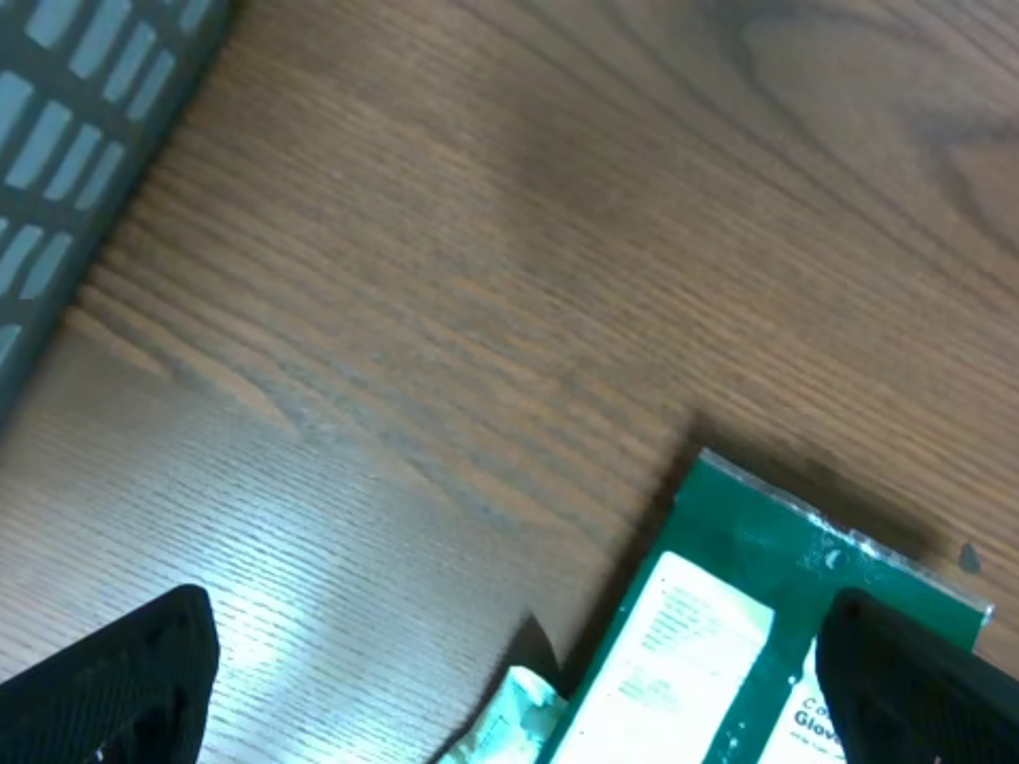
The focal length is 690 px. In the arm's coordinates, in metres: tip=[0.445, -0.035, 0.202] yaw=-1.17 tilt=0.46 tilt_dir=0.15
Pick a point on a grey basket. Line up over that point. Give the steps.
Grey basket: pixel (5, 98)
Spot straight below the gripper: (450, 454)
Offset right in the image ≈ -0.115 m
Offset up in the image ≈ 0.102 m
Image right, in the arm's axes = (cos(yaw), sin(yaw)) = (cos(-1.17), sin(-1.17)) = (0.390, -0.921)
Image up, in the arm's axes = (-sin(yaw), cos(yaw)) = (0.921, 0.390)
Move = offset right × image right + offset up × image up = -0.115 × (0.390, -0.921) + 0.102 × (0.921, 0.390) = (0.049, 0.146) m
Target = tip + move = (0.445, -0.035) + (0.049, 0.146) = (0.494, 0.111) m
Distance to move = √(0.049² + 0.146²) = 0.154 m
Already lined up (within 0.02 m)? 0.154 ≥ 0.02, so no
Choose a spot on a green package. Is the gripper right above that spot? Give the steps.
Green package: pixel (699, 692)
Spot straight below the gripper: (450, 454)
Offset right in the image ≈ 0.098 m
Offset up in the image ≈ -0.090 m
Image right, in the arm's axes = (cos(yaw), sin(yaw)) = (cos(-1.17), sin(-1.17)) = (0.390, -0.921)
Image up, in the arm's axes = (-sin(yaw), cos(yaw)) = (0.921, 0.390)
Move = offset right × image right + offset up × image up = 0.098 × (0.390, -0.921) + (-0.090) × (0.921, 0.390) = (-0.045, -0.125) m
Target = tip + move = (0.445, -0.035) + (-0.045, -0.125) = (0.400, -0.160) m
Distance to move = √((-0.045)² + (-0.125)²) = 0.133 m
Lined up (within 0.02 m)? 0.133 ≥ 0.02, so no
